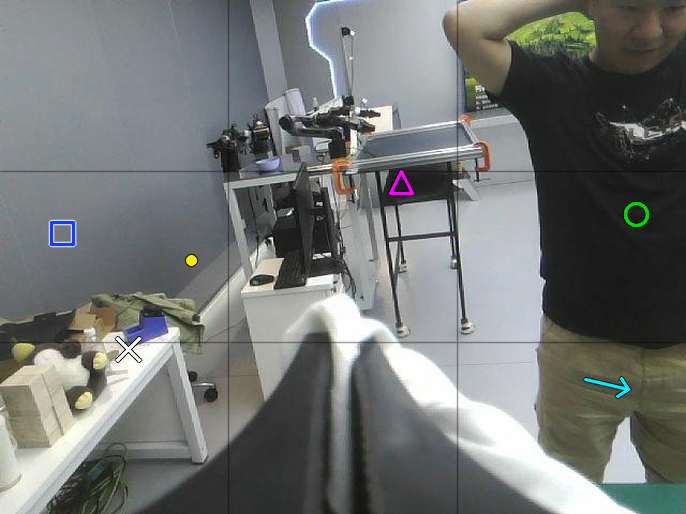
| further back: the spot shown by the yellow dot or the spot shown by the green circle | spot shown by the yellow dot |
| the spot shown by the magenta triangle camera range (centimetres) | 318 |
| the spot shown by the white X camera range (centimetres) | 200 |
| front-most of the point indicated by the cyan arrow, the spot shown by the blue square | point indicated by the cyan arrow |
